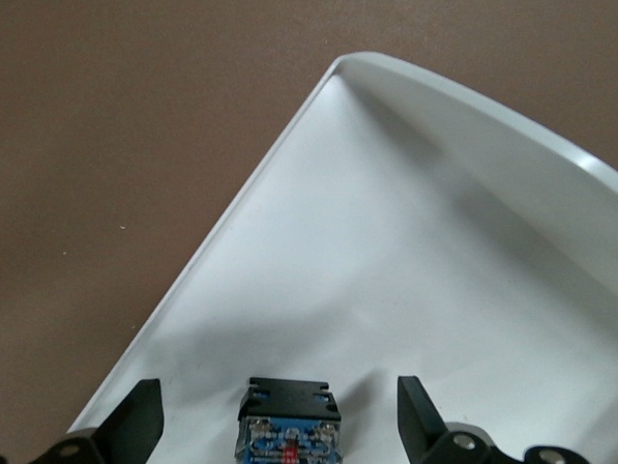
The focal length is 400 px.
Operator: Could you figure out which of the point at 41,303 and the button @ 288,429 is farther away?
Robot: point at 41,303
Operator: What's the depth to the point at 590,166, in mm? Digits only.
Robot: 112
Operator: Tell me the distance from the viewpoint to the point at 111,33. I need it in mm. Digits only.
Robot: 211
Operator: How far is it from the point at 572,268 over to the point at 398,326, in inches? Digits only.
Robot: 3.3
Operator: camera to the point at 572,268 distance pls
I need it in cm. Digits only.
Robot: 17.6
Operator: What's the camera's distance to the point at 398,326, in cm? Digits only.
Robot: 17.0
